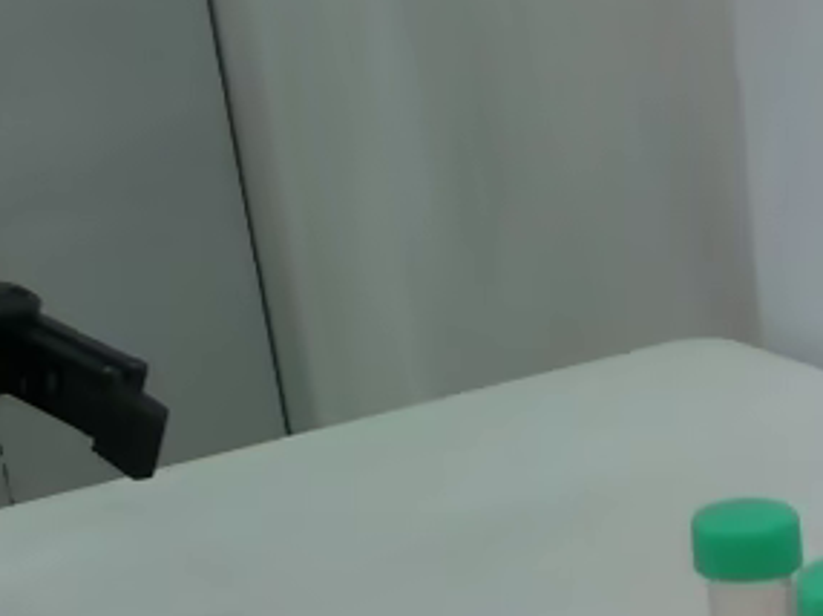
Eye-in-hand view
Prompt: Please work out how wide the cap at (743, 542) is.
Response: Side to side, the width of the cap at (743, 542) is about 18 millimetres.

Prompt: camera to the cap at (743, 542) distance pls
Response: The cap at (743, 542) is at a depth of 308 millimetres.

